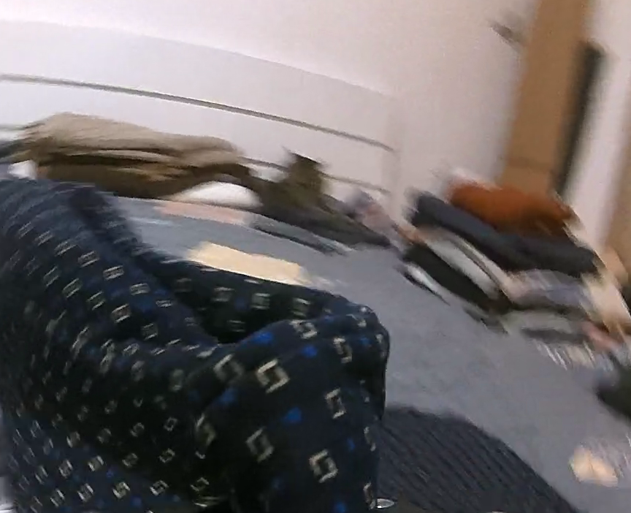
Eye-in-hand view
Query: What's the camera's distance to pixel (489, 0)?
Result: Roughly 2.13 m.
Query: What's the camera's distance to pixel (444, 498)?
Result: Roughly 0.29 m.
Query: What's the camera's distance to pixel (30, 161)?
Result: Roughly 1.34 m.
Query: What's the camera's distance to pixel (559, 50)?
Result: Roughly 1.98 m.
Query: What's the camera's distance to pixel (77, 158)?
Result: Roughly 1.34 m.
